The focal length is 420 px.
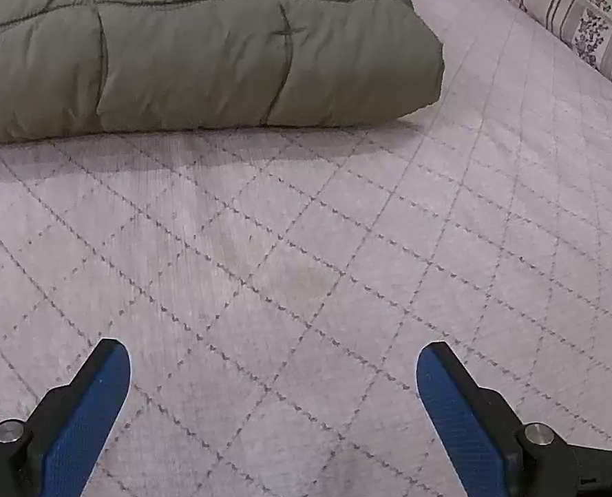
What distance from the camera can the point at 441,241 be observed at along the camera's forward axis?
218mm

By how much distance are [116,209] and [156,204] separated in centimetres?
2.2

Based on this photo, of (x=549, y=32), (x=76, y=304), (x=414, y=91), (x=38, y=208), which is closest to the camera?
(x=76, y=304)

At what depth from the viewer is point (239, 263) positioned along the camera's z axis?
0.635 feet

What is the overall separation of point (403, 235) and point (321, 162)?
0.213ft

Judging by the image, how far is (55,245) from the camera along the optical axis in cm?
18.3

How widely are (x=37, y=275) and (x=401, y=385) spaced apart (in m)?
0.172

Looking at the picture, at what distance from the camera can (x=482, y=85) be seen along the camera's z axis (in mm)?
334

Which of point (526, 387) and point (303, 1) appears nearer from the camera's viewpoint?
point (526, 387)

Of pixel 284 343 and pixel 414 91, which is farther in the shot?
pixel 414 91

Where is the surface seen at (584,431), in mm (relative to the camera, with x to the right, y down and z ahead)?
(136, 89, 158)

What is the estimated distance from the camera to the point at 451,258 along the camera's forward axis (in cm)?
21.2

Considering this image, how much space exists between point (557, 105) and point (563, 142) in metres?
0.070

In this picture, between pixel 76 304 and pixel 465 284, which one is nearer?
pixel 76 304

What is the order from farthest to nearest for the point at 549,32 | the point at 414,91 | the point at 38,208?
the point at 549,32 > the point at 414,91 > the point at 38,208

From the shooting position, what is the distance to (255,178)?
22.9 centimetres

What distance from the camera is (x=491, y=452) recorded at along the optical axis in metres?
0.073

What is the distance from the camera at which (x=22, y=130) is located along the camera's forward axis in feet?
0.648

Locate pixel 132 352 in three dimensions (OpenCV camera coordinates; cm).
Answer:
(-7.0, 4.3, 15.9)

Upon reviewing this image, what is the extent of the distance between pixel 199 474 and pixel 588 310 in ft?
0.694

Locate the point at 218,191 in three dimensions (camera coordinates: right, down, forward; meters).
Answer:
(-0.046, -0.030, 0.219)

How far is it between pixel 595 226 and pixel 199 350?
0.257m

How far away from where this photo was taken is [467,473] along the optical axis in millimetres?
81
